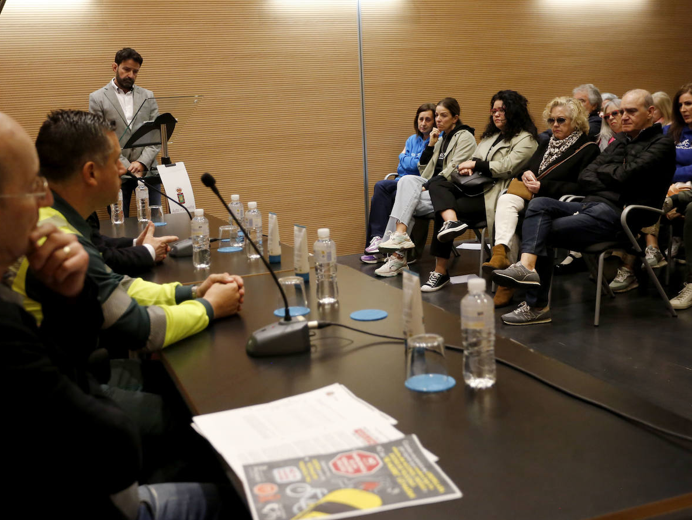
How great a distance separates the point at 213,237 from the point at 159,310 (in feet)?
5.36

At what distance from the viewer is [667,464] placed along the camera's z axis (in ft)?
3.56

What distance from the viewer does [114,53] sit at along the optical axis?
5.56 m

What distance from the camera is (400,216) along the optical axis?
205 inches

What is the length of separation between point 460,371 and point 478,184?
3516 mm

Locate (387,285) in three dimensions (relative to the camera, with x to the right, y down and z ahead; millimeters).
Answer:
(131, 80, 2218)

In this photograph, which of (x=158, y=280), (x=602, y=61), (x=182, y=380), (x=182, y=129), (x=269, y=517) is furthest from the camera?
(x=602, y=61)

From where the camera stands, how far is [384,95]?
631 cm

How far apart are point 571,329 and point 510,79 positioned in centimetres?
352

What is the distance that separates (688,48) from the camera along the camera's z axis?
7205 mm

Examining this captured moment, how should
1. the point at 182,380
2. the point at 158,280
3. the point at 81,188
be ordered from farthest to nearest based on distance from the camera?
the point at 158,280
the point at 81,188
the point at 182,380

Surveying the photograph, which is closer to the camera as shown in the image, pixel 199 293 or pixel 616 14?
pixel 199 293

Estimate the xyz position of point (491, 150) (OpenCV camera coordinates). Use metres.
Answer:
(1.06, -0.79, 5.12)

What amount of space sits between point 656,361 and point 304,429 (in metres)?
2.58

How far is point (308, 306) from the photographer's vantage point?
2.06 meters

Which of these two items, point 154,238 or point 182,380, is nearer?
point 182,380

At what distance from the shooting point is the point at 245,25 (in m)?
5.86

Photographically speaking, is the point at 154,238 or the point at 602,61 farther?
the point at 602,61

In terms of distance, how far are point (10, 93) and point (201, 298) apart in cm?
425

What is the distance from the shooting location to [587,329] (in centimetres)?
382

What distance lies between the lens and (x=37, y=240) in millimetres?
1196

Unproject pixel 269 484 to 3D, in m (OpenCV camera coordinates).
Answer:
(-0.12, 0.34, 1.08)

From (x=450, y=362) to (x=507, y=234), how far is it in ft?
9.50
